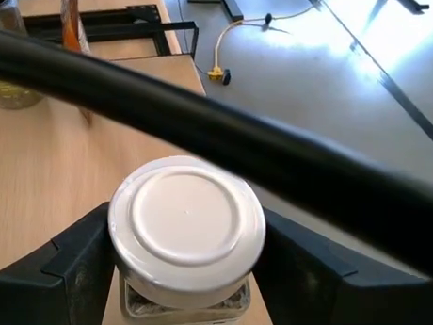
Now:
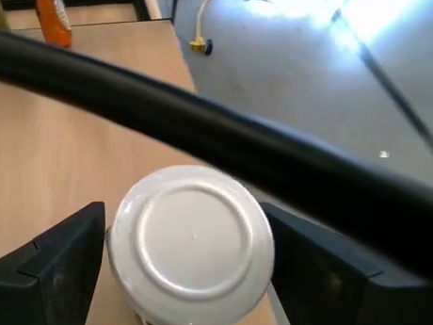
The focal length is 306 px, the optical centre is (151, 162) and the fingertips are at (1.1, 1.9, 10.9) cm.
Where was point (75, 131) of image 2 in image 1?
[97, 153]
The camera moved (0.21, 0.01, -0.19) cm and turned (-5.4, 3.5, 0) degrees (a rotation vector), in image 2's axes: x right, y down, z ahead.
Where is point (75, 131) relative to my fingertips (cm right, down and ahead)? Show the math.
In image 1: (97, 153)
Lens distortion: small
With the camera's turn undone = (97, 153) rotated by (5.4, -3.5, 0) degrees = (77, 124)
Parallax in y = 124 − 131 = -7 px, too small to triangulate
Estimated depth ≈ 22.4 cm
Right of the camera = (x − centre x) × depth / focal length = (75 − 151) × 22.4 / 306 = -5.6 cm
Down from the camera = (y − centre y) × depth / focal length = (131 − 162) × 22.4 / 306 = -2.3 cm
From the fingertips = (right, down, depth) − fingertips = (-5.6, -2.3, 22.4) − (1.1, 1.9, 10.9) = (-6.7, -4.2, 11.5) cm
Would closing now pinch that exact spot? no
